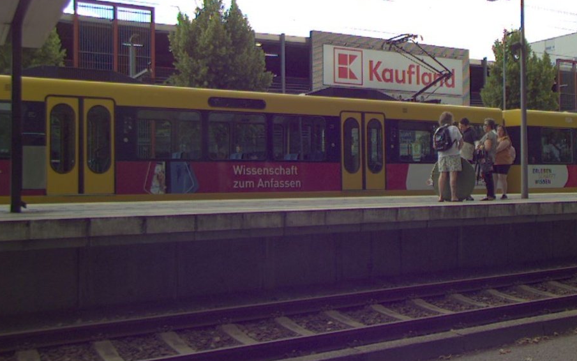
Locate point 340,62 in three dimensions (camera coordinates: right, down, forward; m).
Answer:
(3.95, -8.48, 46.86)

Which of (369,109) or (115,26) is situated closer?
(369,109)

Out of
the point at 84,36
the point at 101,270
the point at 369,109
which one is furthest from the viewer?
the point at 84,36

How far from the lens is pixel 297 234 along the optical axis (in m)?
8.86

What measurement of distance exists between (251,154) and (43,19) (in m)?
8.25

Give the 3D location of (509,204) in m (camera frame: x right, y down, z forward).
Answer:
(3.56, 0.38, 9.97)

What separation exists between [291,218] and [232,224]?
81cm

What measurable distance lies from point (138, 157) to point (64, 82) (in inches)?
85.9

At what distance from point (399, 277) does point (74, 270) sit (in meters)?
4.53

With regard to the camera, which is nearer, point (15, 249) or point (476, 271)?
point (15, 249)

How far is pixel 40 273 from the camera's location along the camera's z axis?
7239 mm

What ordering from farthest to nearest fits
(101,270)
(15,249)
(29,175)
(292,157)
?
(292,157), (29,175), (101,270), (15,249)

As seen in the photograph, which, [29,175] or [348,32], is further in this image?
[348,32]

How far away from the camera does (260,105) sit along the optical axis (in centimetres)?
1564

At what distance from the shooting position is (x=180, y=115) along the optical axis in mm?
17265

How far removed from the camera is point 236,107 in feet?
49.9

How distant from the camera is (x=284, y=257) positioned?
28.8 feet

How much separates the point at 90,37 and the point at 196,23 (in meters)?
15.5

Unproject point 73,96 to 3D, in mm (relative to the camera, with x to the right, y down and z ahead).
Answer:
(-4601, -1744, 13683)

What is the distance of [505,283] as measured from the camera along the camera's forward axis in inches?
350

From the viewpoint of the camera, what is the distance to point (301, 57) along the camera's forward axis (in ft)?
179

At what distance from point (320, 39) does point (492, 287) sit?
1546 inches

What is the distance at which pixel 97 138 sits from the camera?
636 inches
